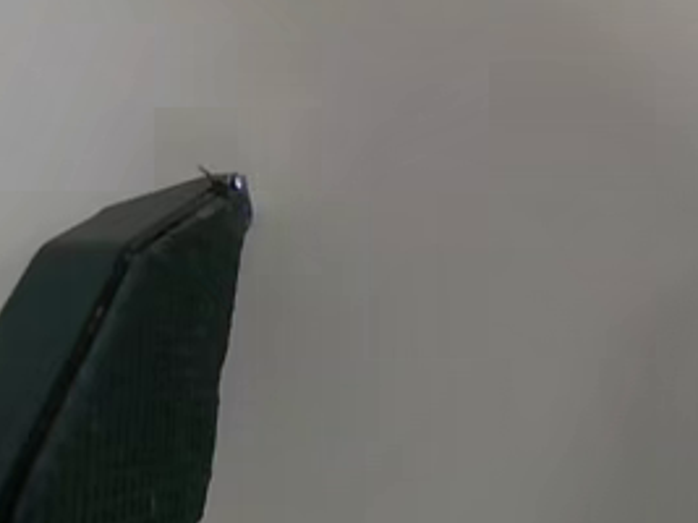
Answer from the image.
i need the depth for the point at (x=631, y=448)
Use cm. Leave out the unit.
9.6
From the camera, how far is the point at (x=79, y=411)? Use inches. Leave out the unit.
2.7
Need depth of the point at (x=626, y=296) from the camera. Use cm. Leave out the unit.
10.2
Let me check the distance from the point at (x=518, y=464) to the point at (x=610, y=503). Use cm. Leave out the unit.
0.9
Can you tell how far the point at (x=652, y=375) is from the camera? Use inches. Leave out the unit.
3.9
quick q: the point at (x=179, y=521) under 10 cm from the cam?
yes
